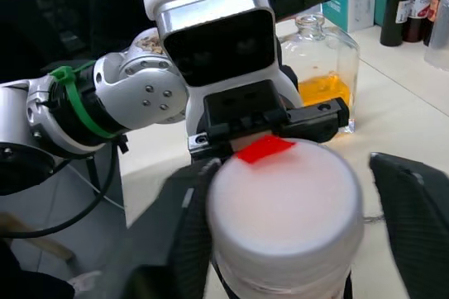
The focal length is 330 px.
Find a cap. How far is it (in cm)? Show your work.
Position in the image: (285, 209)
Endpoints: (213, 239), (361, 216)
Apparent size = sqrt((361 - 213)^2 + (239 - 216)^2) = 150 px
Real size: about 3.7 cm
Distance from the camera = focal length * real size / apparent size = 330 * 3.7 / 150 = 8.1 cm
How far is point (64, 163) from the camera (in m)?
0.257
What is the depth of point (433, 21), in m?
0.505
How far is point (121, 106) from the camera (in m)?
0.208
